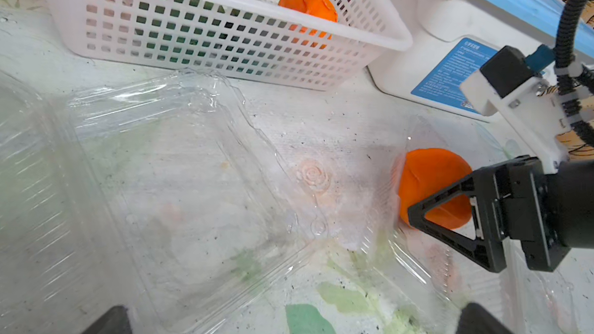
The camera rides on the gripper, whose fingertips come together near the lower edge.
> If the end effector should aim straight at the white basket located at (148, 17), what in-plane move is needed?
Depth aside, aligning with the white basket located at (148, 17) needs a move of 4.5 inches left and 2.0 inches up.
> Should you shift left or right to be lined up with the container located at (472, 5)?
For alignment with the container located at (472, 5), the direction of travel is right.
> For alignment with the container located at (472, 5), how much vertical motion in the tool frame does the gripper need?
Viewed through the wrist-mounted camera, the container located at (472, 5) is displaced vertically from the gripper's boresight by 1.7 inches up.
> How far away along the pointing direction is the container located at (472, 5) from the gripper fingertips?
For the fingertips to be even with the container located at (472, 5), the arm must advance 12.7 inches.
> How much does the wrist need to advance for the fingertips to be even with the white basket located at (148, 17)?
Along the gripper's pointing direction, the white basket located at (148, 17) lies ahead of the fingertips by 7.9 inches.
